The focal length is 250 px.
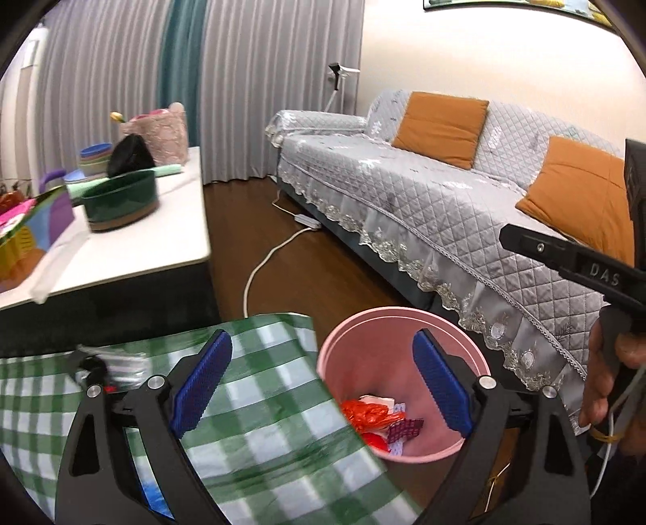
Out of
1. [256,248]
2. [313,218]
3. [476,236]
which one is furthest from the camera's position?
[313,218]

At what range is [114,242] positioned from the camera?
24.1 centimetres

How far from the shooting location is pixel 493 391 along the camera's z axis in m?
0.061

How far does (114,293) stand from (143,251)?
6.1 centimetres

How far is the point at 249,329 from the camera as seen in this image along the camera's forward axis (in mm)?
286

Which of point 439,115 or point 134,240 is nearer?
point 134,240

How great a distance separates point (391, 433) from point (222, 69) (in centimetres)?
228.7

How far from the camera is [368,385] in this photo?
0.458 m

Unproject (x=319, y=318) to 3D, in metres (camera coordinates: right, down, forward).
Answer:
(-0.012, 0.167, 0.746)

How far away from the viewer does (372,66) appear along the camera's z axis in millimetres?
1642

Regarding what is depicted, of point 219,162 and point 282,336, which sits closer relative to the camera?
point 282,336

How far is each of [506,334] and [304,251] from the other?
32.75 inches

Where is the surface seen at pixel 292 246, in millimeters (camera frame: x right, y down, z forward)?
(-135, -72, 1087)

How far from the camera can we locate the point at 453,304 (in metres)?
0.573

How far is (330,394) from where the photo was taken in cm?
22.5

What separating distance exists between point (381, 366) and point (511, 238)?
0.372 meters

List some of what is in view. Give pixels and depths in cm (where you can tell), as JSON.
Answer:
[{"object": "clear packet", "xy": [128, 367]}, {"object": "green-checked tabletop", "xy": [259, 440], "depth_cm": 17.4}, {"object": "pink bin", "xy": [404, 313], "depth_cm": 38.7}]

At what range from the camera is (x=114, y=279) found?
0.618ft
